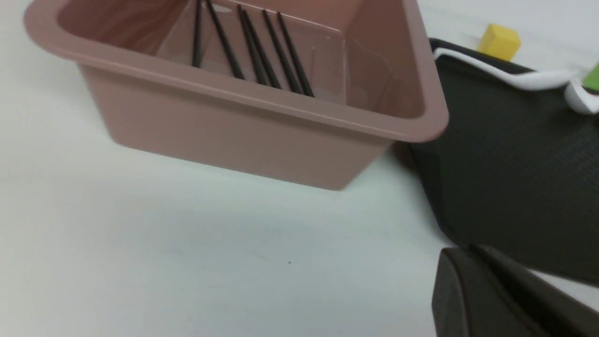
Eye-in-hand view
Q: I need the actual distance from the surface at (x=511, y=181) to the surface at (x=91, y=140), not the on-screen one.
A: Close to 13.1 inches.
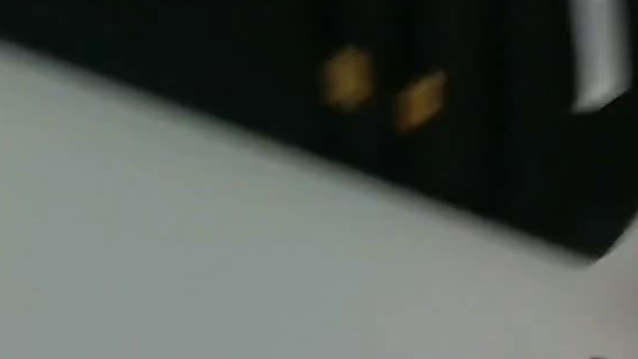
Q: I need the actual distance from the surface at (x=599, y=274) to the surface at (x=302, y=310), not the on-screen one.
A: Close to 7.4 inches.
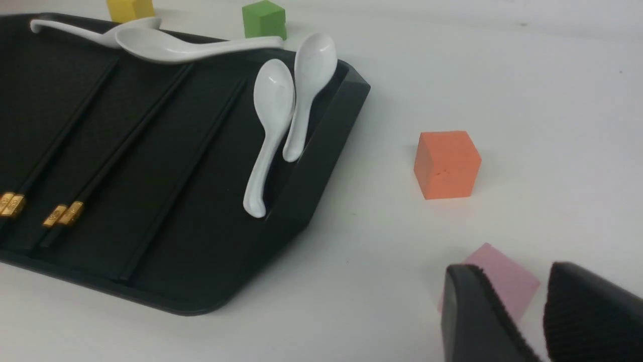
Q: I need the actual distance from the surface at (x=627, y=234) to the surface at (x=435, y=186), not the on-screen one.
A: Close to 5.0 inches.
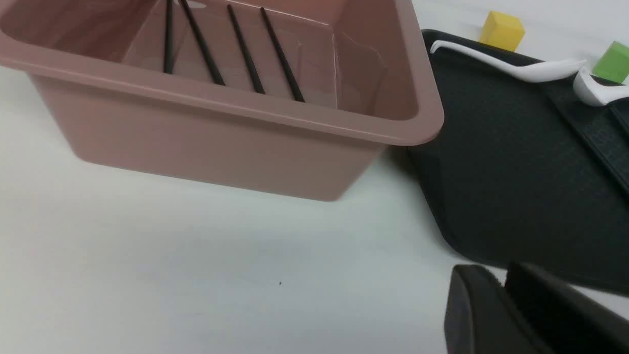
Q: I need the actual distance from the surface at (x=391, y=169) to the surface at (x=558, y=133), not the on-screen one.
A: Close to 8.0 inches.
